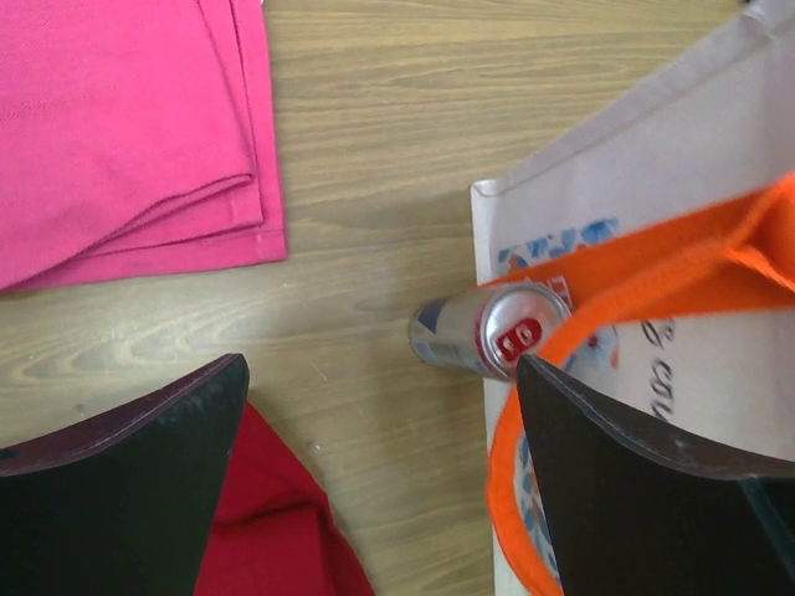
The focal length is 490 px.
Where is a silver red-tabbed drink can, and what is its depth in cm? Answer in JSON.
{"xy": [478, 329], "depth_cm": 24.1}
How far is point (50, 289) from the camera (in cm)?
31.2
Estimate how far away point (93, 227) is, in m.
0.293
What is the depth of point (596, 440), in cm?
9.0
